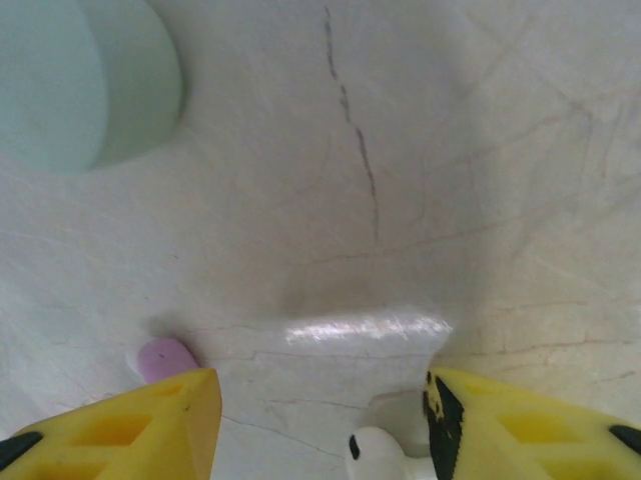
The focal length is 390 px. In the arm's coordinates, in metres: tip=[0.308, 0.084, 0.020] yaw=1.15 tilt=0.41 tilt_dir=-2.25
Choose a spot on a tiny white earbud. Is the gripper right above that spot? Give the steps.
Tiny white earbud: at (376, 455)
Where the gripper would land: (336, 364)
Error right in the picture ≈ 0.014 m
Error up in the picture ≈ -0.018 m
Picture right, in the arm's axes = (cos(yaw), sin(yaw)) = (cos(1.15), sin(1.15)) = (0.408, 0.913)
Picture up, in the arm's axes = (-sin(yaw), cos(yaw)) = (-0.913, 0.408)
Move = error right * picture right + error up * picture up = 0.014 * (0.408, 0.913) + (-0.018) * (-0.913, 0.408) = (0.022, 0.005) m
New position = tip + move = (0.308, 0.084) + (0.022, 0.005) = (0.330, 0.089) m
Distance to move = sqrt(0.022^2 + 0.005^2) = 0.023 m
Lined up (within 0.02 m)? 0.023 >= 0.02, so no
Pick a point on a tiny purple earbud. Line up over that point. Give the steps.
Tiny purple earbud: at (165, 358)
Where the gripper would land: (336, 364)
Error right in the picture ≈ -0.049 m
Error up in the picture ≈ -0.006 m
Picture right, in the arm's axes = (cos(yaw), sin(yaw)) = (cos(1.15), sin(1.15)) = (0.408, 0.913)
Picture up, in the arm's axes = (-sin(yaw), cos(yaw)) = (-0.913, 0.408)
Move = error right * picture right + error up * picture up = -0.049 * (0.408, 0.913) + (-0.006) * (-0.913, 0.408) = (-0.015, -0.047) m
New position = tip + move = (0.308, 0.084) + (-0.015, -0.047) = (0.293, 0.037) m
Distance to move = sqrt((-0.015)^2 + (-0.047)^2) = 0.049 m
Lined up before moving (within 0.02 m)? 0.049 >= 0.02, so no
